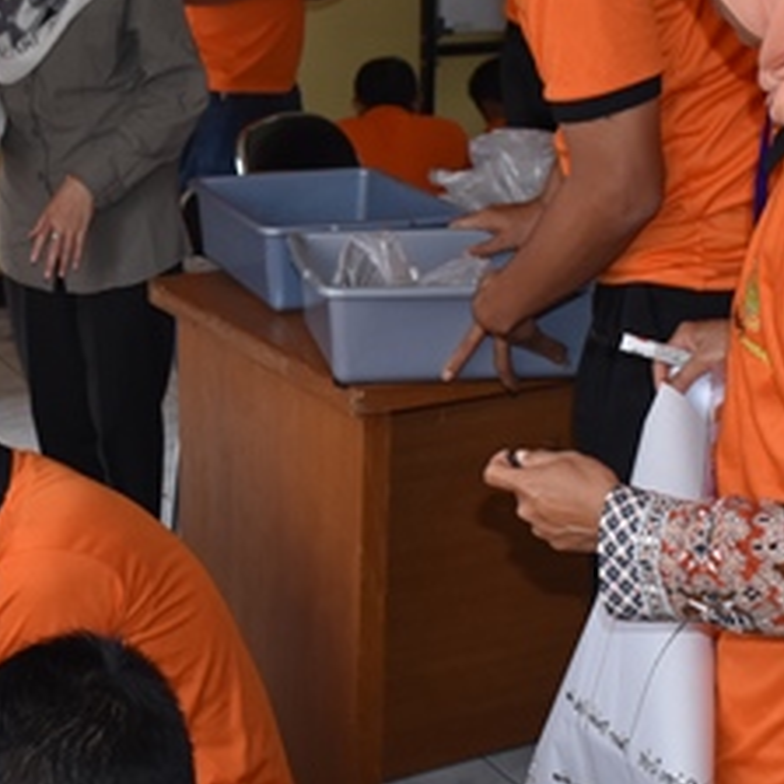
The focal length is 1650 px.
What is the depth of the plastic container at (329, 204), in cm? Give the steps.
Edges: (199, 228), (459, 213)
Physical size ≈ 43.1 cm
Apparent size = √((459 − 199)² + (228 − 213)²) = 260 px
Distance = focal length × physical size / apparent size = 1650 × 43.1 / 260 = 273.5 cm
